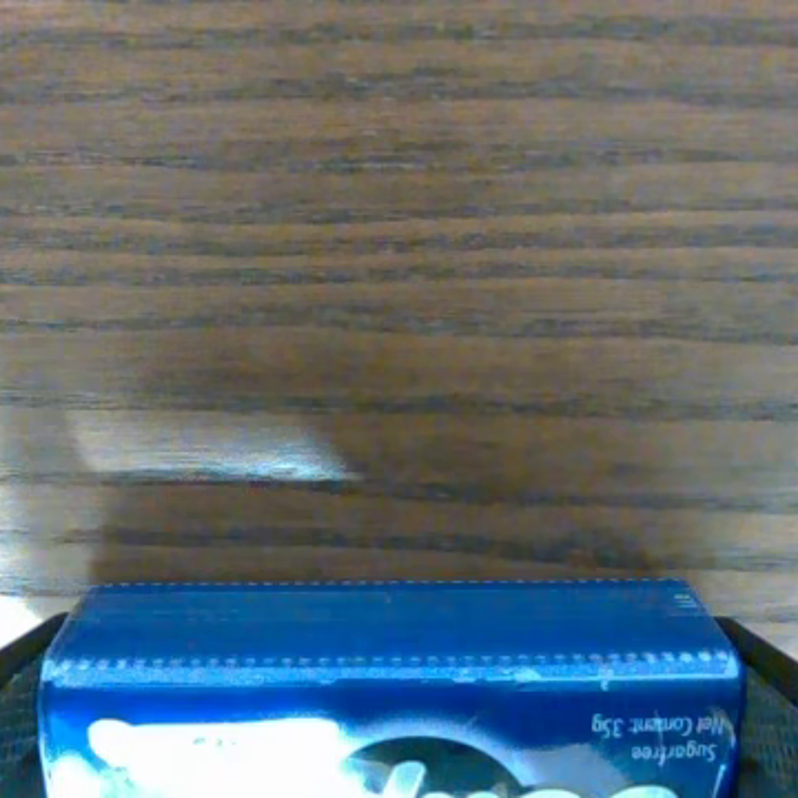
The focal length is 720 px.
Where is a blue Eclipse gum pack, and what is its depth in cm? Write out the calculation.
Position in the image: (351, 688)
Edges: (43, 689), (741, 689)
Apparent size = 741 - 43 = 698 px
Real size ≈ 7.6 cm
Distance = focal length · real size / apparent size = 720 · 7.6 / 698 = 7.8 cm
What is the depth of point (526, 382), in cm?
8.8
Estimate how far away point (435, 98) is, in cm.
7.8
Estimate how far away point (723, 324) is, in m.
0.09
